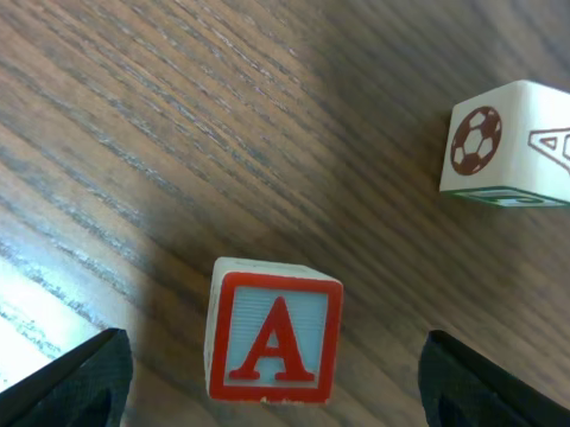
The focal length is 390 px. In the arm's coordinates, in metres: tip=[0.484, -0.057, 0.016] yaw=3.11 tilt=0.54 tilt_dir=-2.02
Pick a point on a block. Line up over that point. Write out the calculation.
Block: at (524, 129)
Where the gripper would land: (268, 350)
Offset right in the image ~ 0.070 m
Offset up in the image ~ 0.058 m
Image right, in the arm's axes = (cos(yaw), sin(yaw)) = (cos(3.11), sin(3.11)) = (-1.000, 0.032)
Image up, in the arm's axes = (-sin(yaw), cos(yaw)) = (-0.032, -1.000)
Move = offset right * image right + offset up * image up = 0.070 * (-1.000, 0.032) + 0.058 * (-0.032, -1.000) = (-0.072, -0.056) m
Target = tip + move = (0.484, -0.057) + (-0.072, -0.056) = (0.412, -0.113) m
Length of the move = sqrt((-0.072)**2 + (-0.056)**2) = 0.091 m
Lined up already (within 0.02 m)? 0.091 >= 0.02, so no
